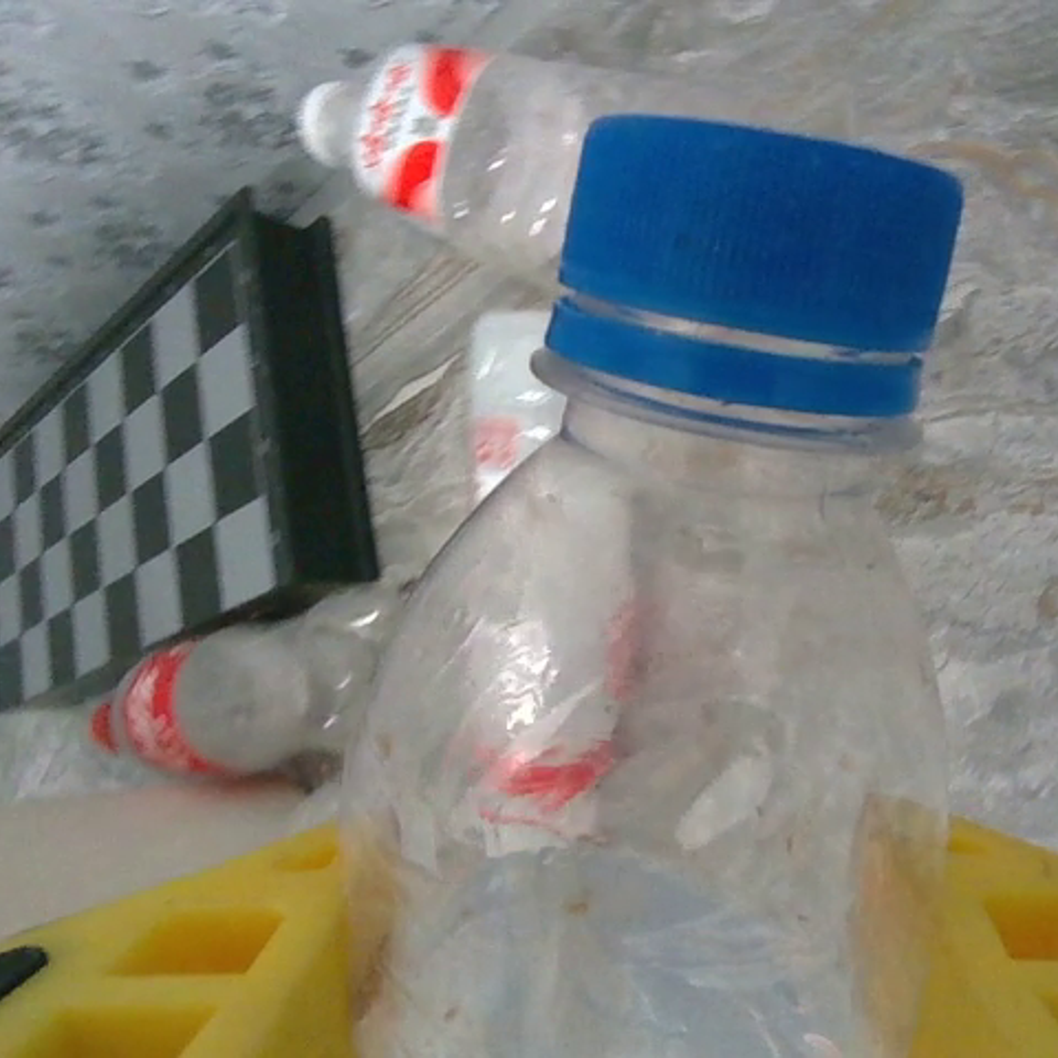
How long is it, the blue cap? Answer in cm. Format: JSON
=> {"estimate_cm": 3}
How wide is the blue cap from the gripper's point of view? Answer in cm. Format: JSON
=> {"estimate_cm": 2}
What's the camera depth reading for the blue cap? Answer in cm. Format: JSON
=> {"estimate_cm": 7}
